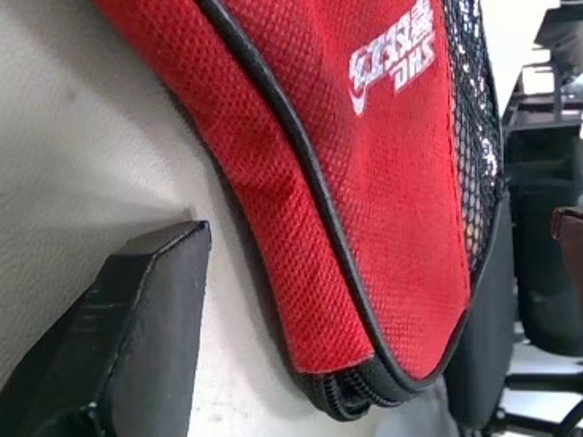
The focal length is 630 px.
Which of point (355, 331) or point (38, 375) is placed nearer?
point (38, 375)

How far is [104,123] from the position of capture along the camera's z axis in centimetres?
8.7

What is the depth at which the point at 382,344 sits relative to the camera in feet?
0.411

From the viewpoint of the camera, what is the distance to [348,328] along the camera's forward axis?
117 mm

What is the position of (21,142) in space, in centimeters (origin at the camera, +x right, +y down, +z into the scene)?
(-3.3, -0.9, 7.7)

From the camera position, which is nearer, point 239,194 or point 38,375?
point 38,375

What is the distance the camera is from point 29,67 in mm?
76

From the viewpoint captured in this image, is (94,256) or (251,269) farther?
(251,269)

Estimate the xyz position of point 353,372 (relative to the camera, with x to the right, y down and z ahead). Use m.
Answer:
(0.013, 0.031, 0.129)

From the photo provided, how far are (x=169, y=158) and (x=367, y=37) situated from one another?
4.1cm

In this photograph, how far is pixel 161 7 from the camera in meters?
0.072

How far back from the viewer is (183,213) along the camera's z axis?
10.3cm

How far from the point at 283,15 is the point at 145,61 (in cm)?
2.0

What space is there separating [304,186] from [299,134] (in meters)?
0.010

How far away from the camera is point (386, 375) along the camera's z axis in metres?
0.134

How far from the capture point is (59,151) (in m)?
0.081

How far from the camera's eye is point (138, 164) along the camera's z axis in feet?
0.305

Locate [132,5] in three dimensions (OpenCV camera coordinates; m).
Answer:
(-0.018, -0.025, 0.072)

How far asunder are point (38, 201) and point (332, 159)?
45 mm

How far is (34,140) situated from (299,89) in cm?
3.7

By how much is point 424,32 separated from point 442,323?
72 mm
